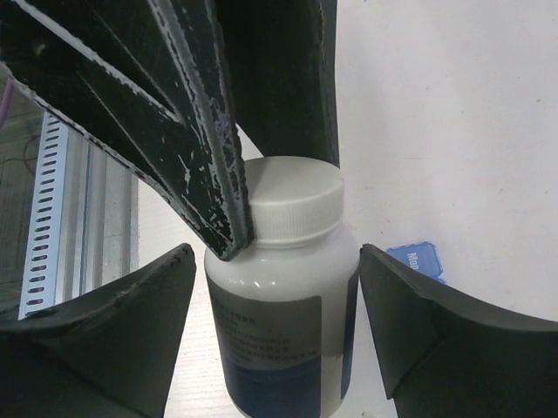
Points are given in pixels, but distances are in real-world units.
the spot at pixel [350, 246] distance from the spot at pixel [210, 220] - 4.4 cm
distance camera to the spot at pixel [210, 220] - 8.7 cm
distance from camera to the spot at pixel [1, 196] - 85.2 cm
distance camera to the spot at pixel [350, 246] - 10.5 cm
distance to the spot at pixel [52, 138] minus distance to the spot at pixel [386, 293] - 28.4 cm
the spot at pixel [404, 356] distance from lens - 9.8 cm
